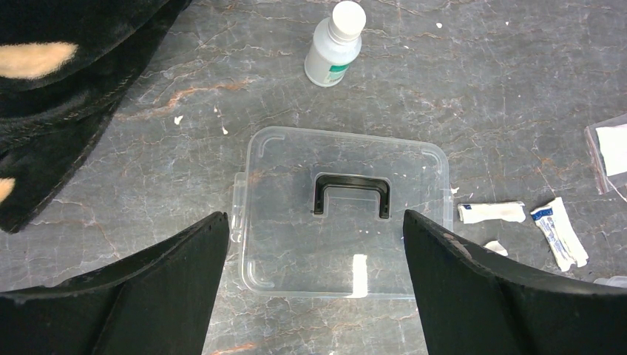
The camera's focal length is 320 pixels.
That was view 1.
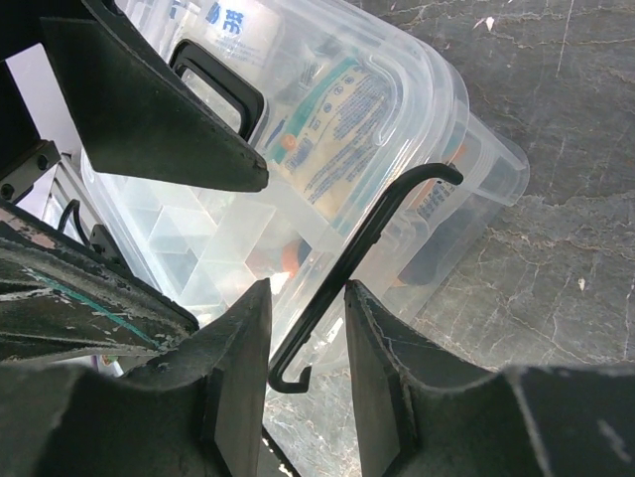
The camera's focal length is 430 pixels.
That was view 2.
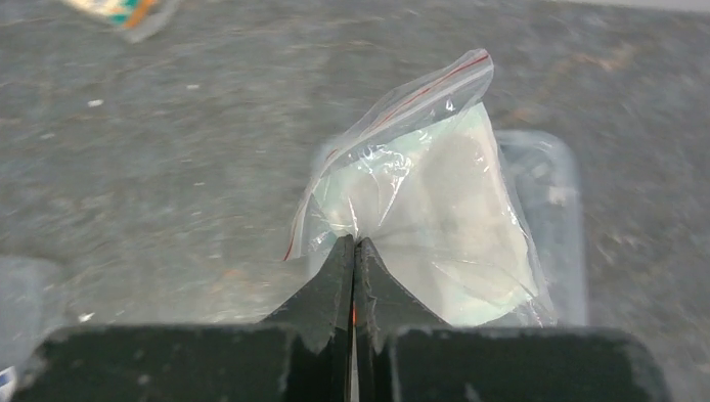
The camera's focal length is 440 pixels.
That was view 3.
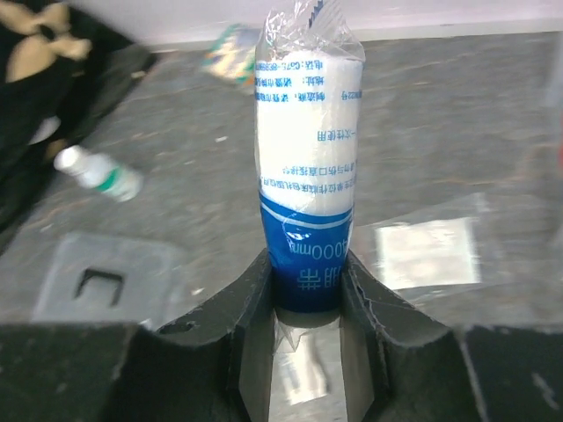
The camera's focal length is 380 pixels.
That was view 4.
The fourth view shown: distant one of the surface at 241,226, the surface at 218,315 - the surface at 241,226
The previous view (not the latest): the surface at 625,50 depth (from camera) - 41.0 cm
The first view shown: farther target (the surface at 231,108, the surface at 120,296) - the surface at 231,108
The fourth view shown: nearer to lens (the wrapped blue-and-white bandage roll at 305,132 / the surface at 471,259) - the wrapped blue-and-white bandage roll at 305,132
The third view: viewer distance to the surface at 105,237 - 40.8 cm
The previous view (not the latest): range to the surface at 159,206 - 41.0 cm
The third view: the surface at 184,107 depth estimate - 42.4 cm
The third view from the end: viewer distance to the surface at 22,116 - 15.3 cm
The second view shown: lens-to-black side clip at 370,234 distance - 14.2 cm
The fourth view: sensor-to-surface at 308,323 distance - 12.2 cm
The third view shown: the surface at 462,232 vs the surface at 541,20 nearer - the surface at 462,232
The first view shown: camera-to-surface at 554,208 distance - 38.9 cm
